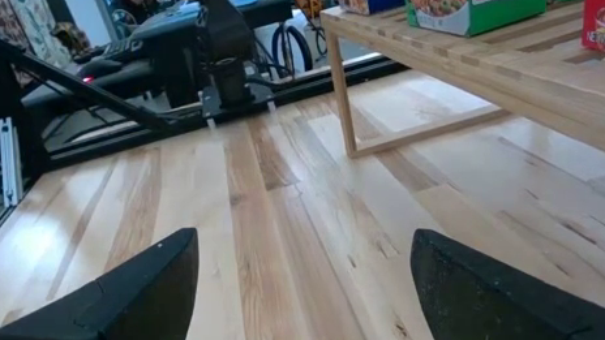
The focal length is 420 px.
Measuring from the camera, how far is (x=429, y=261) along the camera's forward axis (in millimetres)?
98

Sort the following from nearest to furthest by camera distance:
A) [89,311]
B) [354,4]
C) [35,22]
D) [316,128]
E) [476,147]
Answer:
[89,311], [354,4], [476,147], [316,128], [35,22]

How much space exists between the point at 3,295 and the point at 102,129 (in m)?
0.42

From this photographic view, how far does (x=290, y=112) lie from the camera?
70.3cm

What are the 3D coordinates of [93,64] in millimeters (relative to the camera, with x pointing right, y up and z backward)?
(-552, 278, -1071)

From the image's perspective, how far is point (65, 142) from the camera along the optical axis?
0.76m

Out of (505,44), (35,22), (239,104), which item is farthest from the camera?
(35,22)

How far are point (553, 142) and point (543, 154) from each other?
29 millimetres

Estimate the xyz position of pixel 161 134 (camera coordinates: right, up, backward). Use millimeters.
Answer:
(-249, 62, -723)

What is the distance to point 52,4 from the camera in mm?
3696

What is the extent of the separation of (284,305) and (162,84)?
863mm

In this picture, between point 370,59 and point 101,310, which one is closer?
point 101,310

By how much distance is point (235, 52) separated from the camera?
70.6cm

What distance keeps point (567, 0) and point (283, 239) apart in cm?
27.7

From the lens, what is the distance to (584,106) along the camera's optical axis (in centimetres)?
14.3

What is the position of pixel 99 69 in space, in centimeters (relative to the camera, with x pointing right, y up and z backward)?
(-53.2, 26.3, -106.7)

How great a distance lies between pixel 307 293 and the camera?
0.33m

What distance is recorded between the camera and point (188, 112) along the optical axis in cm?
75.5

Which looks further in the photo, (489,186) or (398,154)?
(398,154)

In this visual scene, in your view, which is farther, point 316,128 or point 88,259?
point 316,128

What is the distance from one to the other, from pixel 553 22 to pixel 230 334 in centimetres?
27.6

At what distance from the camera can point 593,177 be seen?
15.39 inches

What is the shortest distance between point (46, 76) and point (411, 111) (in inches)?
22.61
